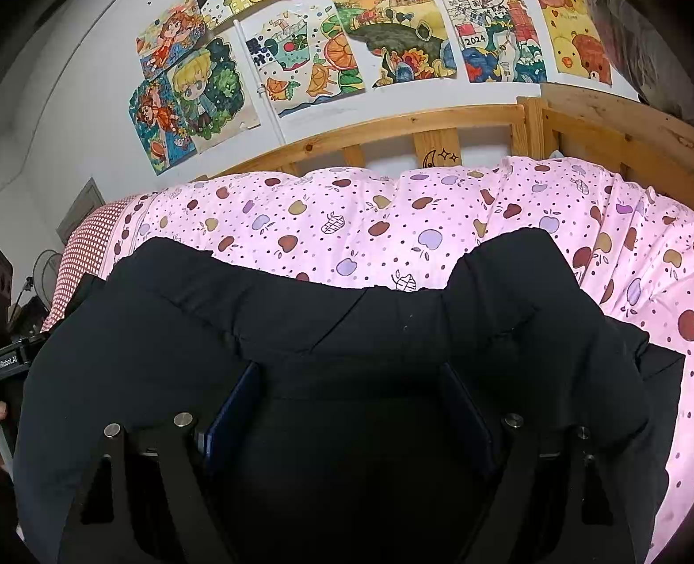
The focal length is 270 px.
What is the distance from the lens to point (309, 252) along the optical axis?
217 millimetres

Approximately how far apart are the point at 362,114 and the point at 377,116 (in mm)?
41

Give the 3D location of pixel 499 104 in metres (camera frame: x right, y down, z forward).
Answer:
(0.395, -0.467, 0.518)

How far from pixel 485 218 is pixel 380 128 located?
1.811ft

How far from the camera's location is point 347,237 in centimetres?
21.6

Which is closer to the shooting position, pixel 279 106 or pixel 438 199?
pixel 438 199

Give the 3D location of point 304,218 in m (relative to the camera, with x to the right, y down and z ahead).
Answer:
(-0.039, -0.059, 0.246)

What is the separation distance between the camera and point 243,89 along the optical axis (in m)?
0.621

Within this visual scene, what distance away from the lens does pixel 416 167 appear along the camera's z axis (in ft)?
2.301

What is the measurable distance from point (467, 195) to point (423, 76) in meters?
0.586

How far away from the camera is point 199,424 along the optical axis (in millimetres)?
65

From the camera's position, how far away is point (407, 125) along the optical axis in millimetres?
606

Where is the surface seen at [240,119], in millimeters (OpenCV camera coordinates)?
(-323, -501, 685)

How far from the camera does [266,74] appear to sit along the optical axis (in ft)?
1.933

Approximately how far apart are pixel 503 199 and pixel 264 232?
0.217m

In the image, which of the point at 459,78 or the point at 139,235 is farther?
the point at 459,78

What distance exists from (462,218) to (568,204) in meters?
0.091

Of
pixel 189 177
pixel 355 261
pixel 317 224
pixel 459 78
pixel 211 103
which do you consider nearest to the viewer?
pixel 355 261

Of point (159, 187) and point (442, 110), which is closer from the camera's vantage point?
point (442, 110)

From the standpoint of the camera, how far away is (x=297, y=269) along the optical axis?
20.8 centimetres

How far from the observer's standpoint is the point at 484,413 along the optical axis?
7.1cm

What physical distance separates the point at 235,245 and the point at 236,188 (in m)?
0.111

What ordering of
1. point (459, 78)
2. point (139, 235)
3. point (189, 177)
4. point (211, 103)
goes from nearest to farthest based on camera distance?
point (139, 235) < point (459, 78) < point (211, 103) < point (189, 177)
